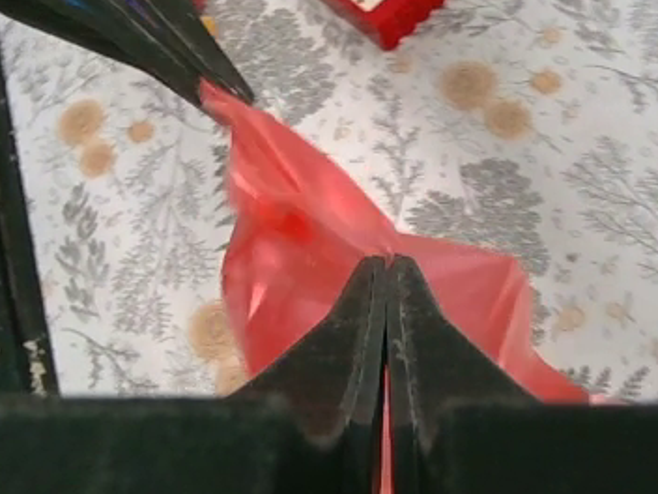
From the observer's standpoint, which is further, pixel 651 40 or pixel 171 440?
pixel 651 40

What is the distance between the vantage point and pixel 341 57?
544mm

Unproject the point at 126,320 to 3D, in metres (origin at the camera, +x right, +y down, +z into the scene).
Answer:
(-0.136, 0.049, 0.517)

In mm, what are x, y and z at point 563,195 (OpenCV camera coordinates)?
(151, -33, 461)

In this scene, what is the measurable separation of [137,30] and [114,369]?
374mm

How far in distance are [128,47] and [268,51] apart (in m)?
0.405

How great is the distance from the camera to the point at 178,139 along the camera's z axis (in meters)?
0.558

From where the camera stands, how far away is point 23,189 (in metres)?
0.582

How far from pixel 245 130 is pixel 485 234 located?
0.312 meters

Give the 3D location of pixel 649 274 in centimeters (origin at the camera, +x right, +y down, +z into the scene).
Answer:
(19.3, 1.7, 43.0)

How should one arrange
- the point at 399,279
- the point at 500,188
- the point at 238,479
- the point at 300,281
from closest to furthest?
the point at 238,479 < the point at 399,279 < the point at 300,281 < the point at 500,188

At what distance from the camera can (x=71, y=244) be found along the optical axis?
551 millimetres

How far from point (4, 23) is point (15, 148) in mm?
136

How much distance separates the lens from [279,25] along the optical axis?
56.9cm

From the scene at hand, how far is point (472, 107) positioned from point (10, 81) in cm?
38.9

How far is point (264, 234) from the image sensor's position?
18.0 centimetres

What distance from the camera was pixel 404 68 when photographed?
1.722 ft

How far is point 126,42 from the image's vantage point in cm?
17.1

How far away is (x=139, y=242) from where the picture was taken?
0.536 metres

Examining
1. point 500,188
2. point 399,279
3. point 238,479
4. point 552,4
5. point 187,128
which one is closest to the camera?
point 238,479

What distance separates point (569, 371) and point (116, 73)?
1.356 ft

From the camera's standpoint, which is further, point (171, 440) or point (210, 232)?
point (210, 232)

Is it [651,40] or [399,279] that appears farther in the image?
[651,40]
